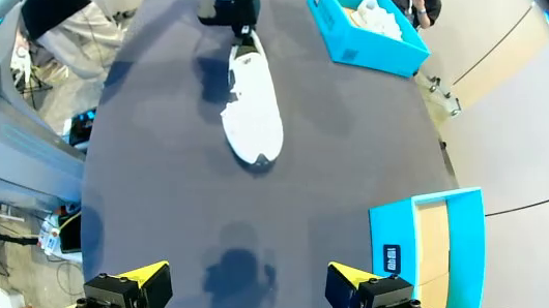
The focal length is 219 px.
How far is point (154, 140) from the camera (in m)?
0.43
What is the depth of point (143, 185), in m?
0.41
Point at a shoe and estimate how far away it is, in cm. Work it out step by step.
Position in the image: (250, 105)
Opposite edges: (226, 105), (275, 93)
Size in pixels = sqrt((275 - 226)^2 + (105 - 93)^2) = 50 px
Actual size ≈ 9.3 cm
Depth = focal length * actual size / size in pixels = 219 * 9.3 / 50 = 40.7 cm
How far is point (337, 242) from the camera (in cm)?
40.5
